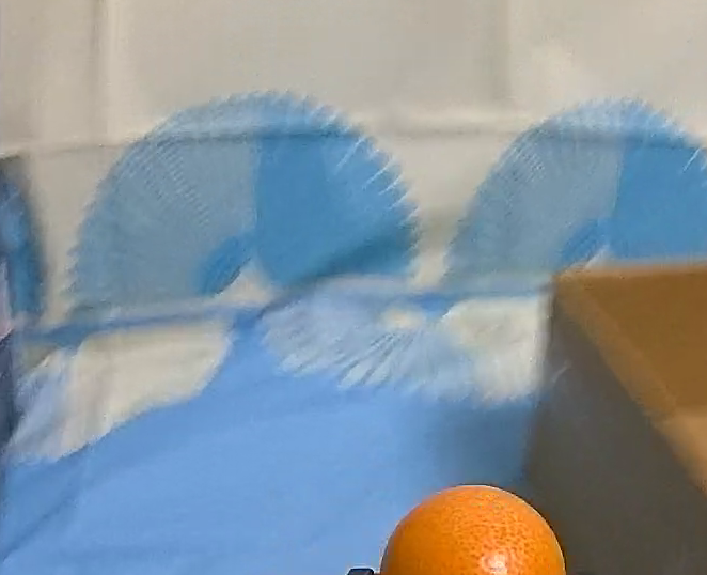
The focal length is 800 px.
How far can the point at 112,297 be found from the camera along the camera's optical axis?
23.51 inches

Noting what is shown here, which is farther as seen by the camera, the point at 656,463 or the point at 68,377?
the point at 68,377

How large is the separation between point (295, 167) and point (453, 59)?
14.8 centimetres

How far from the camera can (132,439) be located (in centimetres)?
50.2

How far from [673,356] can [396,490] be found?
0.185m

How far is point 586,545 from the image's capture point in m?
0.364

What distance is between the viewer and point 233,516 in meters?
0.435

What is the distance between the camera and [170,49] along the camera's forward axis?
1.857ft

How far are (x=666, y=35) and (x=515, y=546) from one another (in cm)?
61.1

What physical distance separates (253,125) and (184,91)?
0.059m

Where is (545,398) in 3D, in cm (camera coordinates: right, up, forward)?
(10.5, -6.0, 42.8)

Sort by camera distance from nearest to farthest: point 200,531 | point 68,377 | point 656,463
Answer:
point 656,463
point 200,531
point 68,377

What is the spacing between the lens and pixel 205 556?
410mm

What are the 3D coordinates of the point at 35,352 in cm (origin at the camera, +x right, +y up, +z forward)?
(-25.3, -4.4, 59.5)

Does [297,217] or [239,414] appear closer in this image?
[239,414]

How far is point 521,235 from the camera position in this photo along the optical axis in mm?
645

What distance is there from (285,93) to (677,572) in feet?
1.452

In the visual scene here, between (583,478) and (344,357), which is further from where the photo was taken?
(344,357)

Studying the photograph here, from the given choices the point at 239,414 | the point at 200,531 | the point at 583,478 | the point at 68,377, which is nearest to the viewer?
the point at 583,478

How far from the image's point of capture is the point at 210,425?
1.683 ft

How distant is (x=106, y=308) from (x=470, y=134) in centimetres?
31.3

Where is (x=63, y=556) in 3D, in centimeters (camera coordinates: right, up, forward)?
(-16.6, -14.3, 40.7)

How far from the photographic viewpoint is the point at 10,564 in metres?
0.404
